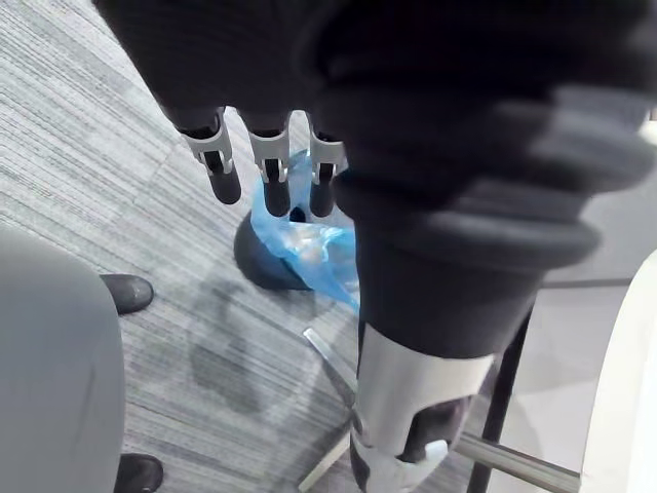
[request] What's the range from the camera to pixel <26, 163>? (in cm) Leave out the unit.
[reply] 46.1
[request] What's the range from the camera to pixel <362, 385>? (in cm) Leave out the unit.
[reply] 8.8
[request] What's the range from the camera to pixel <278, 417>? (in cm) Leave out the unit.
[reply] 63.0
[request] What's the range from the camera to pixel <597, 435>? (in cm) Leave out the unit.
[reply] 18.1
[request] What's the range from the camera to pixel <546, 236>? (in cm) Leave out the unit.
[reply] 5.2
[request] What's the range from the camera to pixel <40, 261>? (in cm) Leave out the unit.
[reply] 17.7
